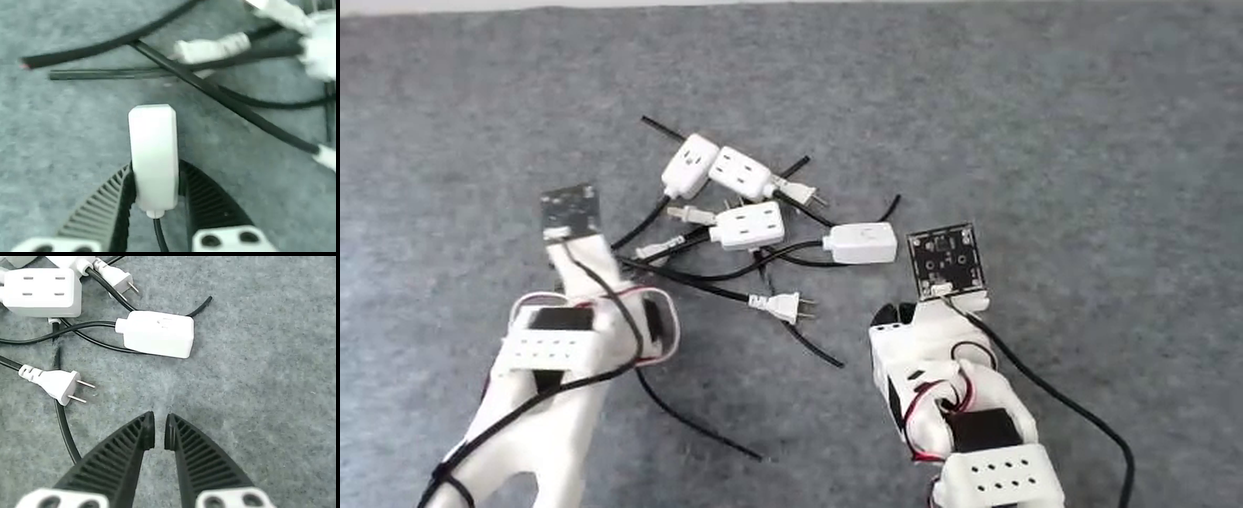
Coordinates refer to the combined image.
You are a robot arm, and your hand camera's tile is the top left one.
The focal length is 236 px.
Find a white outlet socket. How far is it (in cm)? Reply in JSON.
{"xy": [151, 136], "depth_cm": 10.8}
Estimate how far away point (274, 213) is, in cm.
14.7
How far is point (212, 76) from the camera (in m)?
0.14
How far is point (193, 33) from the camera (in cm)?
13.8
